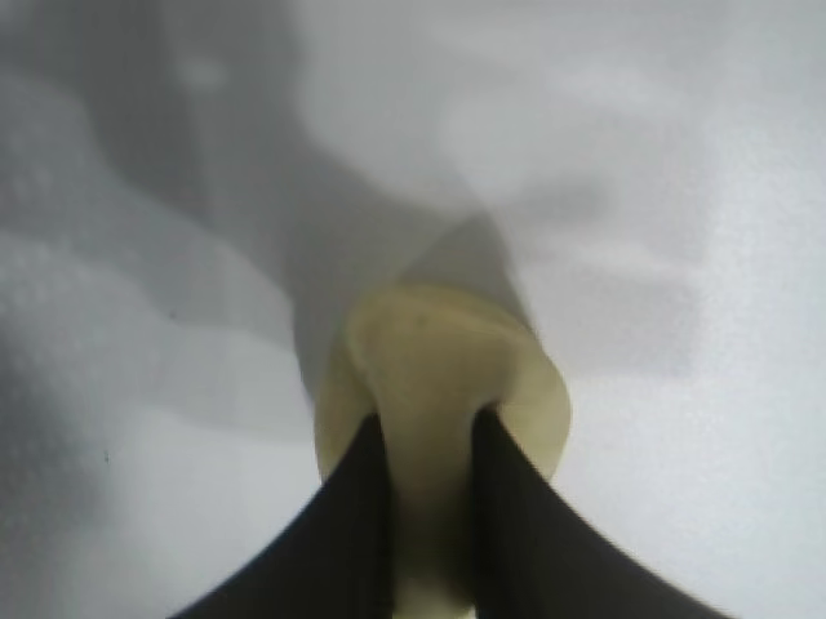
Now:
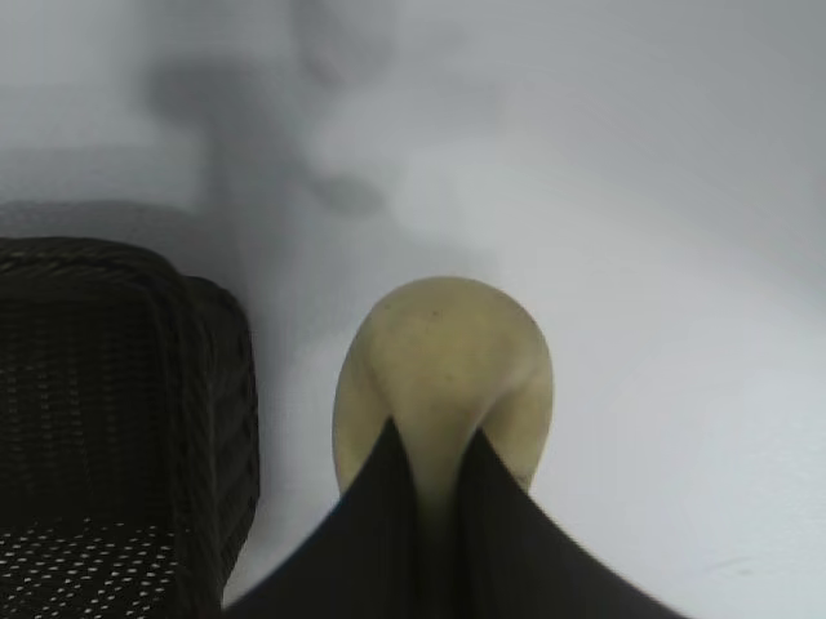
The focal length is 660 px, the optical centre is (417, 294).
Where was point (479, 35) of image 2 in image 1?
out of view
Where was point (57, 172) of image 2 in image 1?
out of view
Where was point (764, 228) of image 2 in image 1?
out of view
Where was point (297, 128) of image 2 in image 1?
out of view
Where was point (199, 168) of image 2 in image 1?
out of view
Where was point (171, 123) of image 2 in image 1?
out of view
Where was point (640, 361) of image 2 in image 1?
[615, 315]
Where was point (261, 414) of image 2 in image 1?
out of view
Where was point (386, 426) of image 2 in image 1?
on the gripper
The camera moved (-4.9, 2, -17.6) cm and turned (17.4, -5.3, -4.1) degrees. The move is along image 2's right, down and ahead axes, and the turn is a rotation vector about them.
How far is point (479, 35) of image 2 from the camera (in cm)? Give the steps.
Match in image 1: out of view, so can't triangulate
Estimated depth ≈ 31.4 cm
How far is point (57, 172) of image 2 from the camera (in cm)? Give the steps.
Match in image 1: out of view, so can't triangulate
Estimated depth ≈ 34.5 cm
